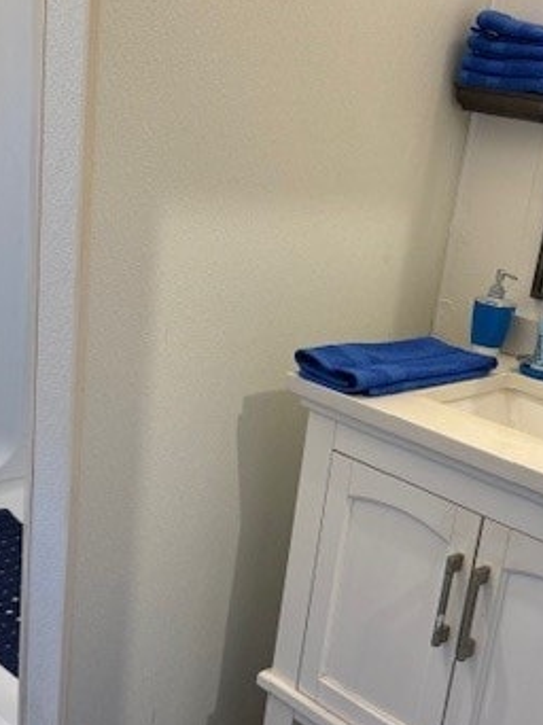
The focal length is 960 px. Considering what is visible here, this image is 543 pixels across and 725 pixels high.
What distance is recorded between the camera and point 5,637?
2.10 meters

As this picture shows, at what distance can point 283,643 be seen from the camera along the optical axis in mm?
1605

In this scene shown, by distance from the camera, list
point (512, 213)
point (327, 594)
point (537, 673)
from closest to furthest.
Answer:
point (537, 673) < point (327, 594) < point (512, 213)

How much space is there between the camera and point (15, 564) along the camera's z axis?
7.97 ft

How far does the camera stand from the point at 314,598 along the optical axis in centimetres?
155

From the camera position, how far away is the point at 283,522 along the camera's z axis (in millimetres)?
1783

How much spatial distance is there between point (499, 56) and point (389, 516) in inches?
33.6

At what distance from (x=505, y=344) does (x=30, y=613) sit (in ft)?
3.21

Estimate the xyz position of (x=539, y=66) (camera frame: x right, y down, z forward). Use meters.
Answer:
(0.46, -0.51, 1.66)

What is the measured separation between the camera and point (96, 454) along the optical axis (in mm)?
1441

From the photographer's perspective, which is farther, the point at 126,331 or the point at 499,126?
the point at 499,126

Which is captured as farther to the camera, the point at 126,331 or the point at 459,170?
the point at 459,170

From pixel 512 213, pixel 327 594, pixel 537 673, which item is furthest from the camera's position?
pixel 512 213

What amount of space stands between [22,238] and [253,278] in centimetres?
138

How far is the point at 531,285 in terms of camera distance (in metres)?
1.79

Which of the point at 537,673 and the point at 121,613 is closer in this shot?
the point at 537,673

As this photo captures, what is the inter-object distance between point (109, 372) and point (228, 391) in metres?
0.24

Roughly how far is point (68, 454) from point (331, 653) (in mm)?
530

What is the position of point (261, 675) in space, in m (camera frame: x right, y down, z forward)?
(-0.02, 0.54, 1.62)

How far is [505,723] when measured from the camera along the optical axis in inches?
51.8

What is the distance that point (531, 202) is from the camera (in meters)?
1.78

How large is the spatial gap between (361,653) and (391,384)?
429 mm

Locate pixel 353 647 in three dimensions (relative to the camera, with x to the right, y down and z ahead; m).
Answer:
(0.13, 0.45, 1.50)
